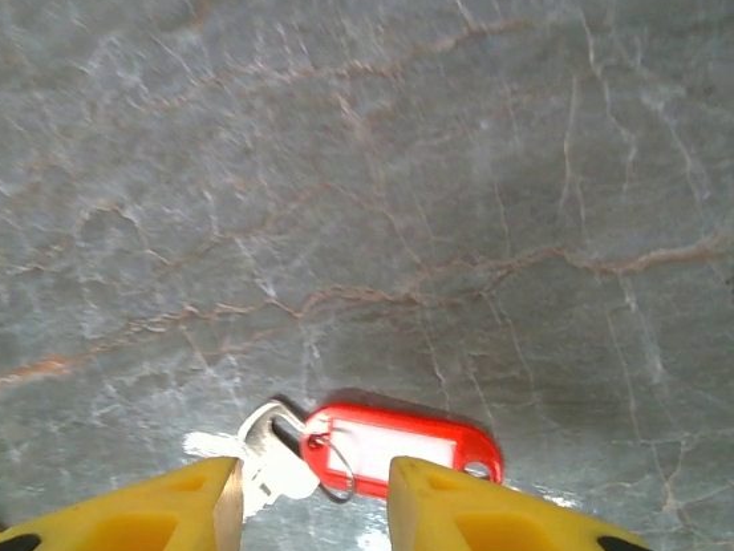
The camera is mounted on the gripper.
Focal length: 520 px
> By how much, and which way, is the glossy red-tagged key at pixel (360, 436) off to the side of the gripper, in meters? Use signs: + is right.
+0.011
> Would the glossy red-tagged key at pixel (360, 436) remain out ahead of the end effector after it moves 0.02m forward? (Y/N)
Y
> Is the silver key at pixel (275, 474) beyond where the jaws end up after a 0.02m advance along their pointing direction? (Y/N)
Y
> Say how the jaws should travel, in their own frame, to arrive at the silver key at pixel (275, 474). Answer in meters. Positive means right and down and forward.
(-0.011, +0.035, +0.036)
